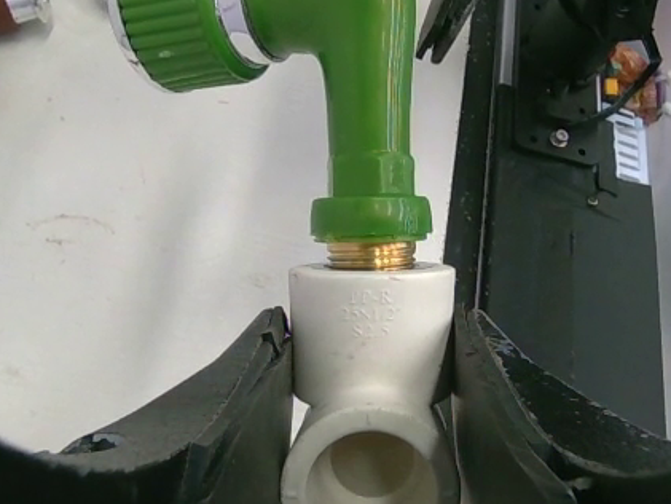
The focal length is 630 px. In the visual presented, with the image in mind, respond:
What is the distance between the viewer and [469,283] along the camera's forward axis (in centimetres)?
41.8

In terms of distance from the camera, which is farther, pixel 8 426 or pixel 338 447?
pixel 8 426

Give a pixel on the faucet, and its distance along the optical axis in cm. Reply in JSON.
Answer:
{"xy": [349, 35], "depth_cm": 13.5}

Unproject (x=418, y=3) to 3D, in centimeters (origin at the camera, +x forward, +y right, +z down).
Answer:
(50.8, 6.8, -20.3)

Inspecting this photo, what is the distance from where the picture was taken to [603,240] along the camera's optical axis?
0.44 m

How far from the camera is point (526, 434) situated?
7.5cm

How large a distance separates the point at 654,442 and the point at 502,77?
1.507 feet

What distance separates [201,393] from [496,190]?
0.38 metres

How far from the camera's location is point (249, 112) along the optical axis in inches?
17.18

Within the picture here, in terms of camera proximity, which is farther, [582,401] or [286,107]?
[286,107]

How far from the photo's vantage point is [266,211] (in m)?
0.41

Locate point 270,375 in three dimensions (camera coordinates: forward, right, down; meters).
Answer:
(0.104, -0.011, 0.020)

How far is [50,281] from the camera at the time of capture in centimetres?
36.5

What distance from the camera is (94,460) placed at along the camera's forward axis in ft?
0.22

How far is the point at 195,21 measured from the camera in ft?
0.49

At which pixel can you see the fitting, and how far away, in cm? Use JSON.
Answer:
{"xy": [368, 338], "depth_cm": 12.6}

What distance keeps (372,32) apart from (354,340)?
0.07 meters

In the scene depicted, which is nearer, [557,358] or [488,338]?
[488,338]

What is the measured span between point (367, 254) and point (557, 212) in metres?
0.35
